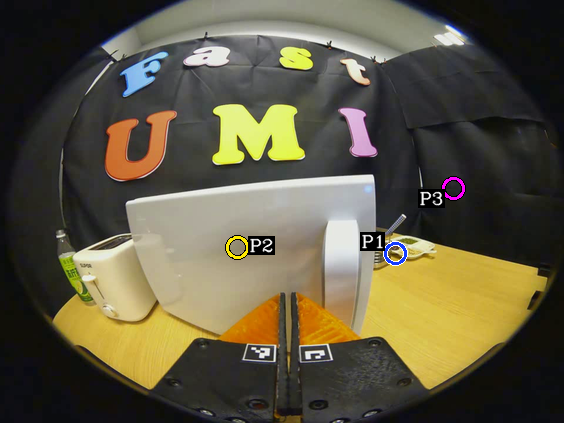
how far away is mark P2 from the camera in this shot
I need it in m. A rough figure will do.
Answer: 0.15
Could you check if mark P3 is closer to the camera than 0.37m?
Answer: nope
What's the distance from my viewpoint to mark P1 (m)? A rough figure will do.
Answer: 0.44
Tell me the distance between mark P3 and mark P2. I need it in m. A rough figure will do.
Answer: 1.01
